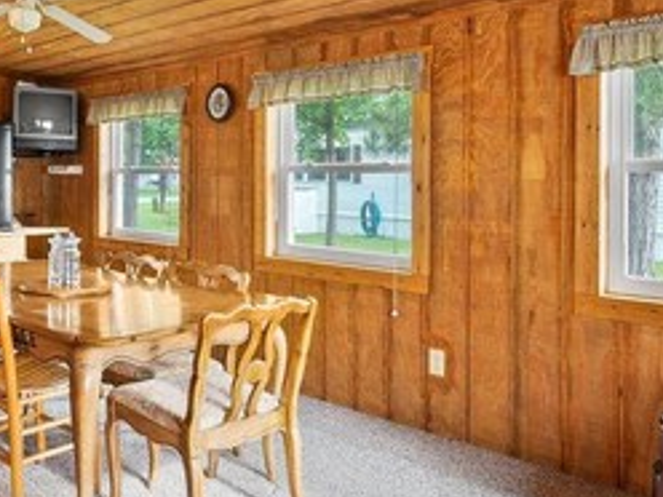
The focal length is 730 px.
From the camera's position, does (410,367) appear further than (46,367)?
Yes

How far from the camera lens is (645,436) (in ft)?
10.7

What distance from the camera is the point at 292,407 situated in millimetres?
2759

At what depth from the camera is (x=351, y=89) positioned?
393 centimetres

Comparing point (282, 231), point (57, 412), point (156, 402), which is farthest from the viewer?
point (282, 231)

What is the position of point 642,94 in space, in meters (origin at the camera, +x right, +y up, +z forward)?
(1.22, 0.64, 3.30)

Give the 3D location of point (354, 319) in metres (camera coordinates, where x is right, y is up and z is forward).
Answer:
(0.08, -0.37, 4.12)

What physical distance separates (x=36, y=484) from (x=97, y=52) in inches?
113

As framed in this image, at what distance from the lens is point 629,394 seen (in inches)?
130

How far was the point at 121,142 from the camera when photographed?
5.50 metres

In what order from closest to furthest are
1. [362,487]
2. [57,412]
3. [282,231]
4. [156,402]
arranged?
1. [156,402]
2. [362,487]
3. [57,412]
4. [282,231]

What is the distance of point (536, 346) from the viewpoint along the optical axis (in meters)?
3.52

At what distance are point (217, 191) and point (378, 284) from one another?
4.31ft

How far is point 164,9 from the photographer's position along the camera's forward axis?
359cm

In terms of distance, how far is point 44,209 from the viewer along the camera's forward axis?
232 inches

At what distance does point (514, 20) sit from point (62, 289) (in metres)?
2.32

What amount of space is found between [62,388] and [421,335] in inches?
71.7

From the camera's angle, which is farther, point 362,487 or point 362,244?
point 362,244

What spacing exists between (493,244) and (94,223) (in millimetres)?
3268

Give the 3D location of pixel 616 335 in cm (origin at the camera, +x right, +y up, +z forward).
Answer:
(110, -34, 333)

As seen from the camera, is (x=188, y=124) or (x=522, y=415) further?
(x=188, y=124)

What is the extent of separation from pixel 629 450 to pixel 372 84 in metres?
1.97

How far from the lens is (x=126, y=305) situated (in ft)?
9.45
